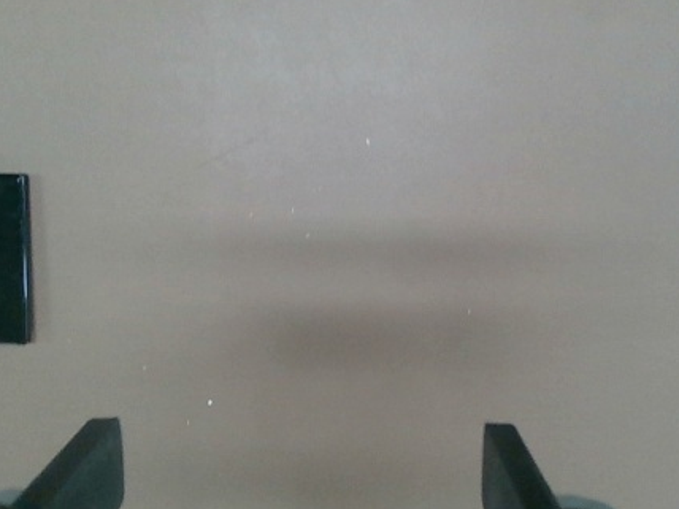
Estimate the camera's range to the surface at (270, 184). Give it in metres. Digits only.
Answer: 0.550
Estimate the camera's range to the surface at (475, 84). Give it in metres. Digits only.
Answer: 0.530
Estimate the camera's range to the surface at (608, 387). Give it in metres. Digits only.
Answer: 0.580
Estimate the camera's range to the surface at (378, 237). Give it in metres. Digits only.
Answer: 0.557
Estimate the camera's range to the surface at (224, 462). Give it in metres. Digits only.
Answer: 0.600
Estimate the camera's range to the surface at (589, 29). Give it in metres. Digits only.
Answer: 0.520
